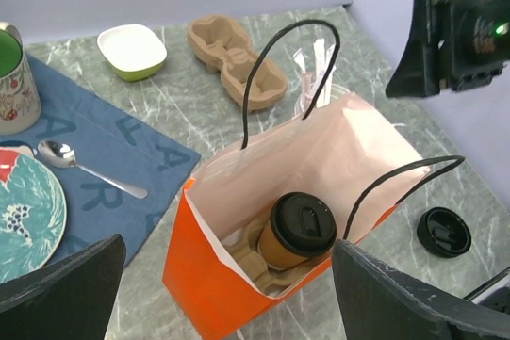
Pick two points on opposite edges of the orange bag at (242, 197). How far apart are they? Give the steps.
Actual span ≈ 26.4 cm
Edge pixels: (167, 258), (365, 101)
Span in the image = √((365 - 167)² + (258 - 101)²) = 253 px
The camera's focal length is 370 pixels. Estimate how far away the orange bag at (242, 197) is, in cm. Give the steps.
Depth = focal length × actual span / span in the image = 370 × 26.4 / 253 = 38.6 cm
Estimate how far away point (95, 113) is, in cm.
60.0
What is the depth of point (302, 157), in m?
0.449
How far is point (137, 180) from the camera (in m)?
0.563
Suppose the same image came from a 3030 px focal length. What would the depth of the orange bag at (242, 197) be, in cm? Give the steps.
Depth = focal length × actual span / span in the image = 3030 × 26.4 / 253 = 316.2 cm
